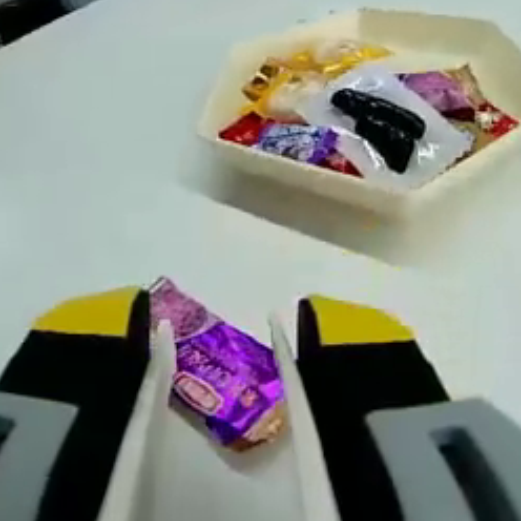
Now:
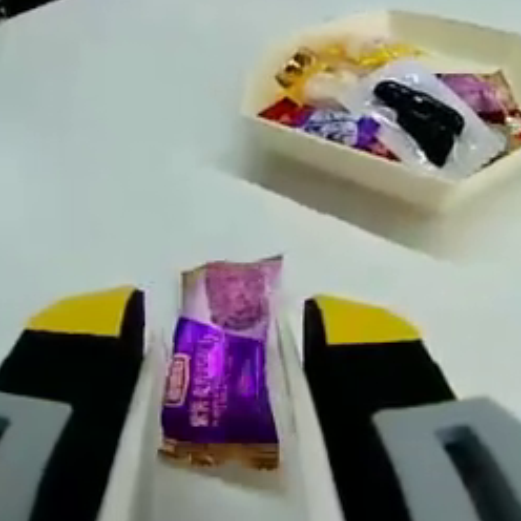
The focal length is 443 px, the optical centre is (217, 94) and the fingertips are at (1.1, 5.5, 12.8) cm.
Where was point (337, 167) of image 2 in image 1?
[297, 182]
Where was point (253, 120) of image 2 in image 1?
[212, 141]
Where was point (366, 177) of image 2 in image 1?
[327, 190]
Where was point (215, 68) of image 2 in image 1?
[188, 86]
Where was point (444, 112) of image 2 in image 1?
[403, 117]
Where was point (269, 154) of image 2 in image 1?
[236, 172]
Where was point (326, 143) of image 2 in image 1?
[281, 160]
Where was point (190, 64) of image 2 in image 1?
[164, 83]
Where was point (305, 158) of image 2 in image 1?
[267, 175]
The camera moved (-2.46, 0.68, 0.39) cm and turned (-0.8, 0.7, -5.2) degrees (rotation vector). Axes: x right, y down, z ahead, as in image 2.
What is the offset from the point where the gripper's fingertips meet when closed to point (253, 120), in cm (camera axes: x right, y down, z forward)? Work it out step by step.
Match in image 1: (212, 141)
Lens distortion: small
With the camera's turn undone = (212, 141) rotated by (0.8, -0.7, 5.2) degrees = (203, 134)
Shift in x = 203 - 253 = -50 px
Pixels from centre = 203 - 217 = -14 px
Depth = (focal length * move right - pixels from centre * move ahead) / shift = (443 * (-2.46) - (-14) * 0.39) / (-50) = (-1089.78 - (-5.46)) / (-50) = -1084.32 / (-50) = 21.7 cm
Right of the camera = (x - centre x) * depth / focal length = (253 - 217) * 21.7 / 443 = 1.8 cm
Down from the camera = (y - centre y) * depth / focal length = (120 - 94) * 21.7 / 443 = 1.3 cm
From the fingertips = (right, down, depth) - fingertips = (1.8, 1.3, 21.7) - (1.1, 5.5, 12.8) = (0.7, -4.2, 8.9) cm
If I closed now, would that point be between the fingertips? no
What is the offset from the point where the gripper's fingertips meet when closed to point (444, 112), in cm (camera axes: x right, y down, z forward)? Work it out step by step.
Match in image 1: (403, 117)
Lens distortion: too large to triangulate
Depth by eye ~ 18.9 cm
Right of the camera ~ 10.7 cm
Down from the camera ~ 0.8 cm
From the fingertips = (right, down, depth) - fingertips = (10.7, 0.8, 18.9) - (1.1, 5.5, 12.8) = (9.6, -4.7, 6.1) cm
If I closed now, would that point be between the fingertips? no
